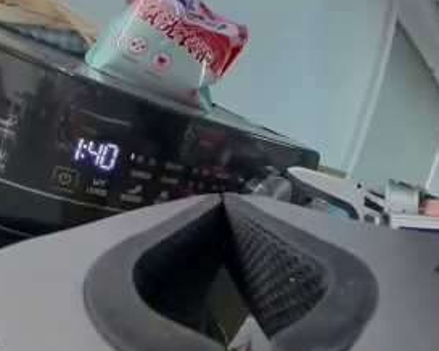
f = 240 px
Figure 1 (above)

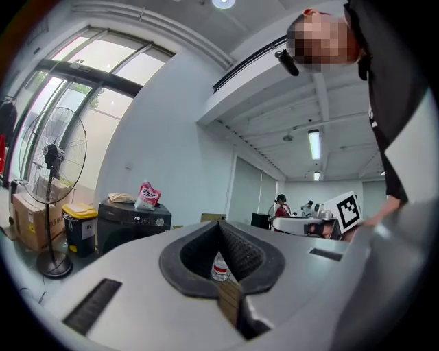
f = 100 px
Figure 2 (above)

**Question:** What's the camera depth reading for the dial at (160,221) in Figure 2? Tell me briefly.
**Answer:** Its depth is about 0.73 m.

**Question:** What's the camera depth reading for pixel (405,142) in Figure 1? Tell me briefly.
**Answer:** That's 2.63 m.

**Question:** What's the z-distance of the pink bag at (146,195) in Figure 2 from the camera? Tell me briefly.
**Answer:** That's 0.79 m.

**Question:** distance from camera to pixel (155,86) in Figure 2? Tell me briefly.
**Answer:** 1.34 m or so.

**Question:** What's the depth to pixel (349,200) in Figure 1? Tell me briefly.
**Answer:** 0.22 m from the camera.

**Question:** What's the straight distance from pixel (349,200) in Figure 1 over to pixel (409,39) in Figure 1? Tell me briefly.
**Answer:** roughly 2.93 m

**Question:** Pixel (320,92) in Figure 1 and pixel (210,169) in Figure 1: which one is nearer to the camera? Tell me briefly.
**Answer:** The nearer one is pixel (210,169) in Figure 1.

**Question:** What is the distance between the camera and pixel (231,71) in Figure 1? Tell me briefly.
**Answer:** The depth is 1.01 m.

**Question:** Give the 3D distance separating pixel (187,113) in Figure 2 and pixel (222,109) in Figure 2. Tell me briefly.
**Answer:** approx 0.73 m

